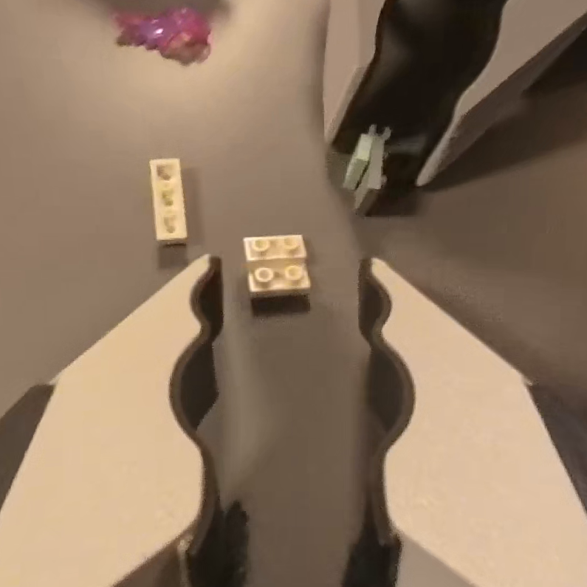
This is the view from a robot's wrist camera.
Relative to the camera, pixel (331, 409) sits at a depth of 15 cm.
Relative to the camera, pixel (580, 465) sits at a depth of 8 cm.
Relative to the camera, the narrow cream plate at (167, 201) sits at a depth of 16 cm.
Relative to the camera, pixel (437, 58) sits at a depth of 20 cm.
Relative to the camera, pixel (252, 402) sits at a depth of 15 cm.
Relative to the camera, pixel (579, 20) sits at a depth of 15 cm.
